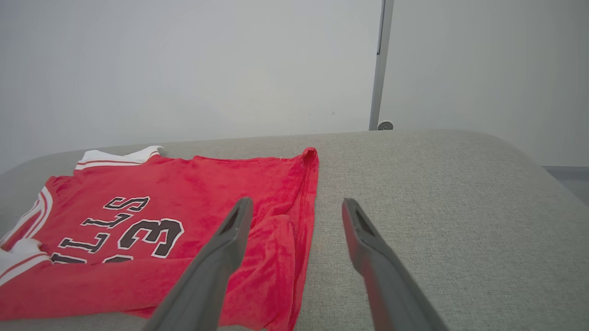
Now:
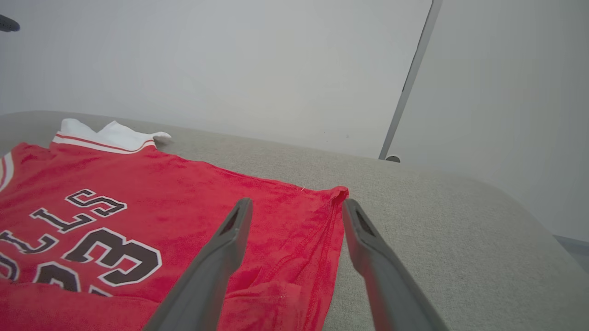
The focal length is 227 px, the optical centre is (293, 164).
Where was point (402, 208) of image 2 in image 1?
[383, 178]
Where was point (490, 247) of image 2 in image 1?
[474, 198]
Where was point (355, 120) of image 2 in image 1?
[338, 96]
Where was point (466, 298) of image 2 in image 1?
[446, 253]
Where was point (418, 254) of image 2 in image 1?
[398, 220]
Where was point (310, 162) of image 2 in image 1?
[293, 150]
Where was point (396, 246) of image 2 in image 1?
[376, 216]
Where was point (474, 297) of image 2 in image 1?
[454, 252]
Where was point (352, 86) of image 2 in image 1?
[326, 62]
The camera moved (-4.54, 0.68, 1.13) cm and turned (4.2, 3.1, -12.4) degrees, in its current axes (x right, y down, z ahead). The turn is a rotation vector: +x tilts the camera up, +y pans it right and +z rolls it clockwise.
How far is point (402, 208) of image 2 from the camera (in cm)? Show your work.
Same point in image 1: (383, 178)
Lens distortion: small
Corrected for the turn = (383, 178) rotated by (-4.2, -3.1, 12.4) degrees = (363, 212)
Parallax in x = 363 − 402 = -39 px
Pixels from centre = 363 − 293 = 70 px
Depth = (focal length × move right − pixels from centre × move ahead) / parallax = (227 × (-4.54) − 70 × 1.13) / (-39) = (-1030.58 − 79.1) / (-39) = -1109.68 / (-39) = 28.5 cm
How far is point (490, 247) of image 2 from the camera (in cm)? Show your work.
Same point in image 1: (474, 198)
Lens distortion: too large to triangulate
Estimated depth ≈ 24.7 cm
